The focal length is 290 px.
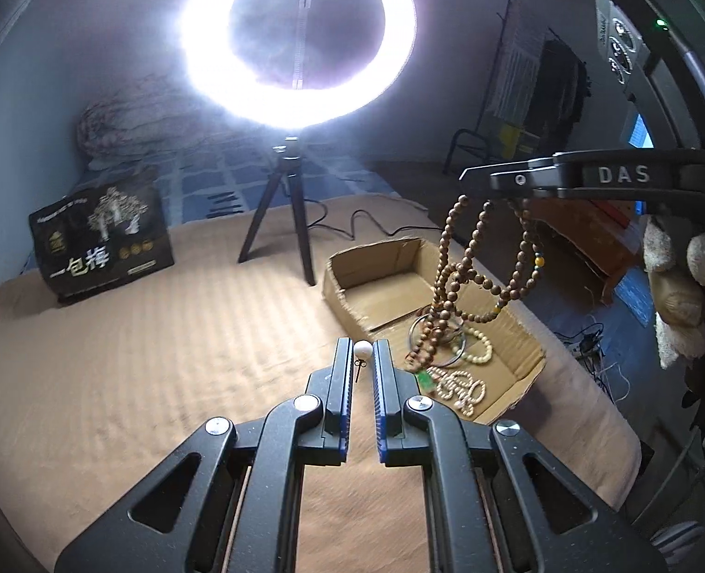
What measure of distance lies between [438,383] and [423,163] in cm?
204.4

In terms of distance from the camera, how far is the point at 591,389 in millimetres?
313

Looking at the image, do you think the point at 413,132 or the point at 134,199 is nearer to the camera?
the point at 134,199

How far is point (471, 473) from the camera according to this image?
0.05 m

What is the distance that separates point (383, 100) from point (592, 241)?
1515mm

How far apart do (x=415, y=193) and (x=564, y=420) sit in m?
1.45

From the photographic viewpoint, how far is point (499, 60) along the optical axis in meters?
1.18

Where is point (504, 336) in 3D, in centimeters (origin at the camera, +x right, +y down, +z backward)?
(19.5, 6.6, -32.8)

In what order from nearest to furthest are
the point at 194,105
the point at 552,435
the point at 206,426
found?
1. the point at 206,426
2. the point at 552,435
3. the point at 194,105

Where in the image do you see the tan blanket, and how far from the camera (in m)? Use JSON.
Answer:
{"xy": [127, 353], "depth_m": 0.263}

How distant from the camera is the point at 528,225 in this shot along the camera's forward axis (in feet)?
0.46

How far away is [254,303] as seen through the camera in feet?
1.19

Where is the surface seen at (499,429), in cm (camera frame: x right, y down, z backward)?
(4.0, 4.0, -6.4)

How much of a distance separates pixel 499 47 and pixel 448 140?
890mm

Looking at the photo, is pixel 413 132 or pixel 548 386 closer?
pixel 548 386

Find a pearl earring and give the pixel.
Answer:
(362, 349)

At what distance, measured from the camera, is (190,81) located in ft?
2.17

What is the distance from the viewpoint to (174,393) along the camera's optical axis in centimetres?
24.8

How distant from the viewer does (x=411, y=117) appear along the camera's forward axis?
1.69 metres

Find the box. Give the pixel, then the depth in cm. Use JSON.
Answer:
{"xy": [378, 260], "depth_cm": 40.2}
